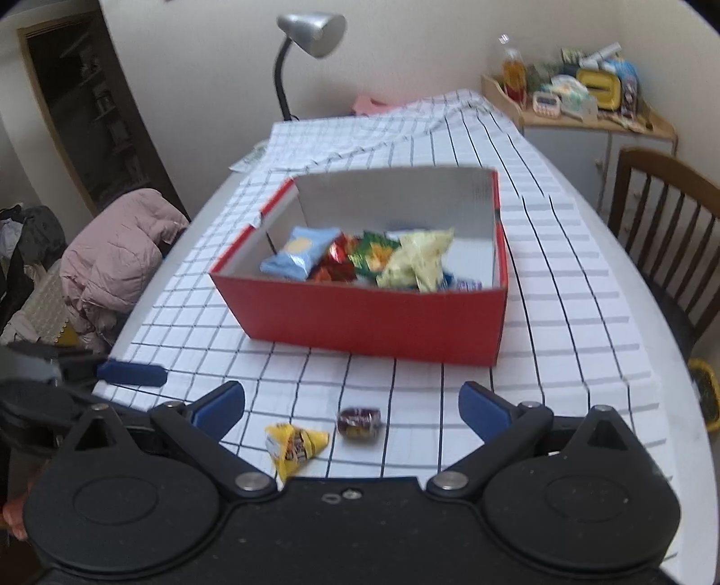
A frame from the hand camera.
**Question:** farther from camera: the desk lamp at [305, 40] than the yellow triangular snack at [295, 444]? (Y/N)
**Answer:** Y.

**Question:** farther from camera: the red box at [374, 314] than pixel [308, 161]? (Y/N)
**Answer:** N.

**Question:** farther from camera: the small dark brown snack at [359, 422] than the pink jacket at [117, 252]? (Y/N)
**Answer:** N.

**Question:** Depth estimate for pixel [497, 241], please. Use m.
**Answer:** About 0.281 m.

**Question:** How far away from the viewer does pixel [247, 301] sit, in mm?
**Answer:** About 334 mm.

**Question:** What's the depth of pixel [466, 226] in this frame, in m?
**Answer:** About 0.431 m.

